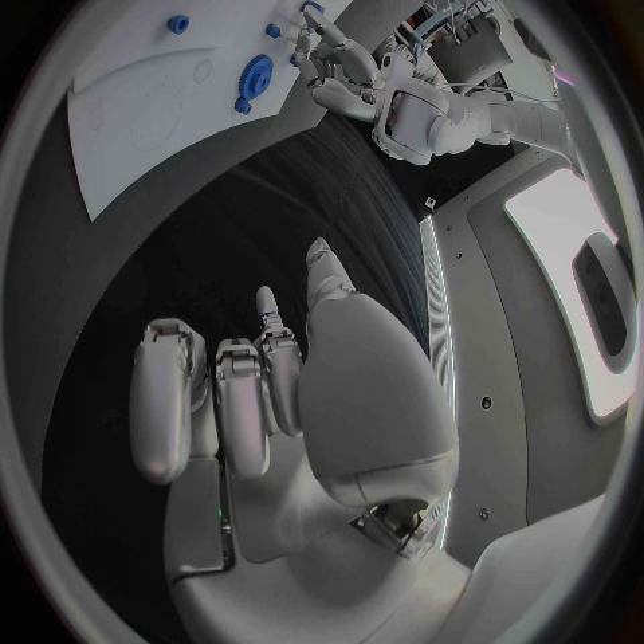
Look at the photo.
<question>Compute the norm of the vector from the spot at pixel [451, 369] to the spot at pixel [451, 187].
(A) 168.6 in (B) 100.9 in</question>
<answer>B</answer>
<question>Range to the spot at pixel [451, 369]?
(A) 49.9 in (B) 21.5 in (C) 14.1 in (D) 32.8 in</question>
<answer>A</answer>
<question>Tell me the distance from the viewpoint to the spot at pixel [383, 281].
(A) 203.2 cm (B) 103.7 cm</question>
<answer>B</answer>
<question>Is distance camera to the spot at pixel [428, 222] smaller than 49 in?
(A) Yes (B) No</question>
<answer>B</answer>
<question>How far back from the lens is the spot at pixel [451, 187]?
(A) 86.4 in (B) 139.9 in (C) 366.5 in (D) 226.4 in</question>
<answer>A</answer>
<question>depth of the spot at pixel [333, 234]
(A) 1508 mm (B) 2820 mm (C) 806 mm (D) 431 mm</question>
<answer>C</answer>
